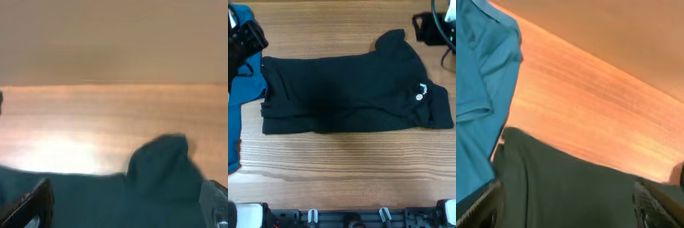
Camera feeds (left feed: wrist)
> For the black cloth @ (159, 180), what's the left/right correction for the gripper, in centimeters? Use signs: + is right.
4.9
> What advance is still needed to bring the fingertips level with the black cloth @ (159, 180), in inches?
8.2
